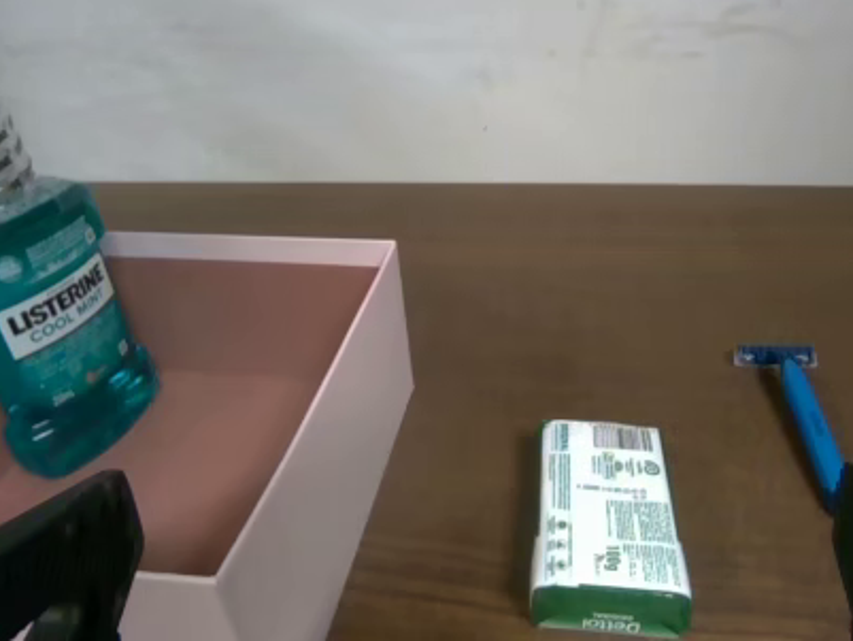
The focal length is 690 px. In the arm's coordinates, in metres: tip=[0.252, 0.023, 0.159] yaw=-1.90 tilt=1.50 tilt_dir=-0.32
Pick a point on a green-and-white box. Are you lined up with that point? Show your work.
Green-and-white box: at (609, 565)
Spot straight below the gripper: below the picture
Gap right in the picture ≈ 0.043 m
Gap up in the picture ≈ 0.097 m
Picture right, in the arm's axes = (cos(yaw), sin(yaw)) = (cos(-1.90), sin(-1.90)) = (-0.323, -0.946)
Picture up, in the arm's axes = (-sin(yaw), cos(yaw)) = (0.946, -0.323)
Move = gap right × picture right + gap up × picture up = 0.043 × (-0.323, -0.946) + 0.097 × (0.946, -0.323) = (0.078, -0.072) m
Target = tip + move = (0.252, 0.023) + (0.078, -0.072) = (0.330, -0.049) m
Distance to move = √(0.078² + (-0.072)²) = 0.106 m
Lined up (within 0.02 m)? 0.106 ≥ 0.02, so no
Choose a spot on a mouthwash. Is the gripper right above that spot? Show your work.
Mouthwash: at (9, 260)
Spot straight below the gripper: below the picture
Gap right in the picture ≈ -0.196 m
Gap up in the picture ≈ 0.179 m
Picture right, in the arm's axes = (cos(yaw), sin(yaw)) = (cos(-1.90), sin(-1.90)) = (-0.323, -0.946)
Picture up, in the arm's axes = (-sin(yaw), cos(yaw)) = (0.946, -0.323)
Move = gap right × picture right + gap up × picture up = -0.196 × (-0.323, -0.946) + 0.179 × (0.946, -0.323) = (0.233, 0.128) m
Target = tip + move = (0.252, 0.023) + (0.233, 0.128) = (0.485, 0.151) m
Distance to move = √(0.233² + 0.128²) = 0.266 m
Lined up (within 0.02 m)? 0.266 ≥ 0.02, so no
